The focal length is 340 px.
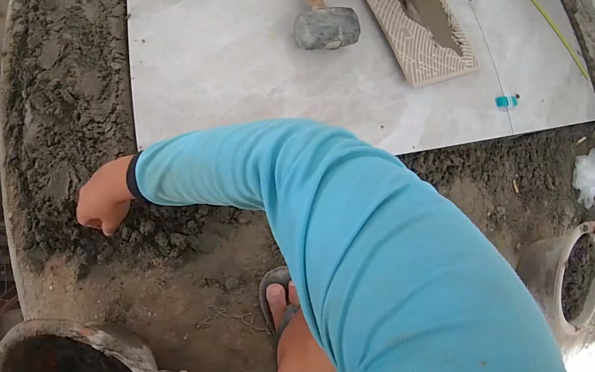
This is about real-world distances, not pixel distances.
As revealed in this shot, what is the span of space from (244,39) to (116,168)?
324 millimetres

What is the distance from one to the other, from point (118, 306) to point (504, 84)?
3.172ft

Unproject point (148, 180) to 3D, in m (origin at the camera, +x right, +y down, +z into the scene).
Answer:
(-0.157, -0.006, 0.334)

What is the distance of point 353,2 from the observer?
0.586m

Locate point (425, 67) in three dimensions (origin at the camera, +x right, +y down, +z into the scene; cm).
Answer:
(25.8, -22.5, 60.1)

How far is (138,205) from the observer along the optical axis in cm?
51.5

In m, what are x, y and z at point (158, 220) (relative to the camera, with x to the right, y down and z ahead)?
(-0.228, 0.059, 0.523)

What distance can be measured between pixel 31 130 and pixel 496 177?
3.232 feet

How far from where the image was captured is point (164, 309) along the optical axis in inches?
20.93

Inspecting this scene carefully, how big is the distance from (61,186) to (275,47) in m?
0.436

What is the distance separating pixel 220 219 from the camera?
56.1 cm

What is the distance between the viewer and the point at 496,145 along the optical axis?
0.712 m

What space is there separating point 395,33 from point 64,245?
2.396ft

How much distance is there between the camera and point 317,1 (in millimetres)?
538

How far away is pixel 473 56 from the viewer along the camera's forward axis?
655 mm

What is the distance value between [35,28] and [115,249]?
452 mm

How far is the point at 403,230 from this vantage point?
18.9 centimetres

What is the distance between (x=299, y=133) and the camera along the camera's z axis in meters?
0.268
